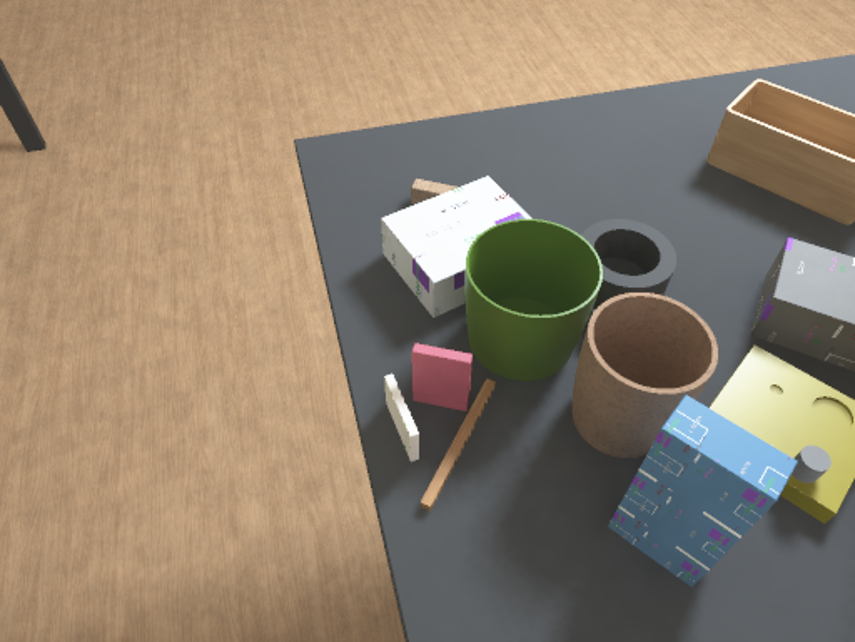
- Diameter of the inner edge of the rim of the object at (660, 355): 103 mm
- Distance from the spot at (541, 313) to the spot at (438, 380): 179 mm
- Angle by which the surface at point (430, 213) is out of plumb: 90°
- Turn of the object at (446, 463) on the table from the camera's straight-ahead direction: 27°
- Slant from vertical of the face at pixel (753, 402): 90°
